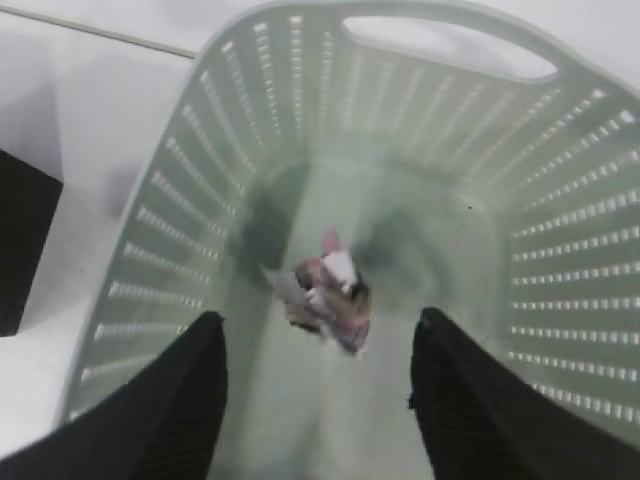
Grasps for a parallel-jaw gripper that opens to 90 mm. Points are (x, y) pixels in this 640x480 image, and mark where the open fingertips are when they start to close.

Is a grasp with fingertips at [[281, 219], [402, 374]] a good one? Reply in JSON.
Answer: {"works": false, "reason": "blocked"}

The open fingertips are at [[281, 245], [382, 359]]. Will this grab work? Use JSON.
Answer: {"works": false, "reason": "blocked"}

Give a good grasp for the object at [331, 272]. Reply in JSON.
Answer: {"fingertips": [[285, 329], [380, 283]]}

